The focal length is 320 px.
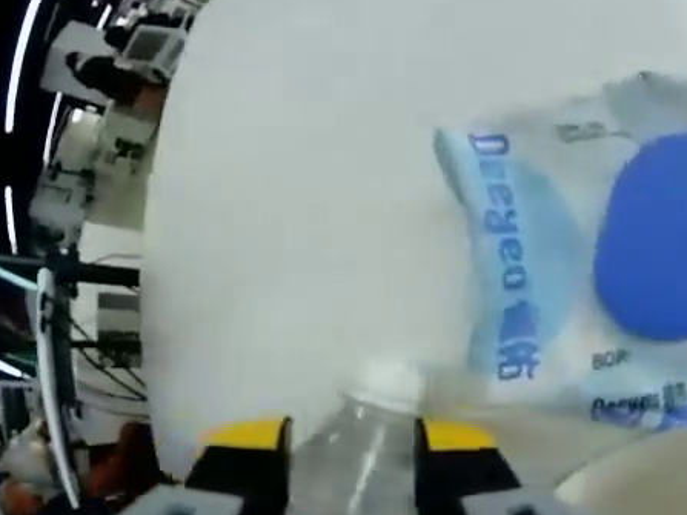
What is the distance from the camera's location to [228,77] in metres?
0.32

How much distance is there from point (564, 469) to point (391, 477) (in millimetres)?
82

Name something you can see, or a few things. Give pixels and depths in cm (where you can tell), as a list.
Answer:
- white cap (378,380): 14.3 cm
- paper cup (640,512)

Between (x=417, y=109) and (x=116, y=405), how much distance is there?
1672 millimetres

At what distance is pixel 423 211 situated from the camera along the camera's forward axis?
144 millimetres

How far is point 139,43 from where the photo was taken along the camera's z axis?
166.1 cm

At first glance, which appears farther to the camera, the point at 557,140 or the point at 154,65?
the point at 154,65

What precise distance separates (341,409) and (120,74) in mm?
3462

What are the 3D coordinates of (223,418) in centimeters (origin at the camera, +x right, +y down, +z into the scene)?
(-9.5, 12.6, 21.8)

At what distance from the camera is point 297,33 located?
24.8cm

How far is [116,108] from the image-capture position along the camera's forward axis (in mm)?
2725

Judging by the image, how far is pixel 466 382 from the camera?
0.12m

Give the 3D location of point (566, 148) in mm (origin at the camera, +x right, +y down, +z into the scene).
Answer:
(81, -42, 93)

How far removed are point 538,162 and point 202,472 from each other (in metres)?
0.14

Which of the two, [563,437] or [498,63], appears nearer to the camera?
[563,437]

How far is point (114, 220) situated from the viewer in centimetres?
406.9

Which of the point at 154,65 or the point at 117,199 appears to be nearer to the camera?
the point at 154,65

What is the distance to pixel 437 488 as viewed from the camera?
2.76 inches
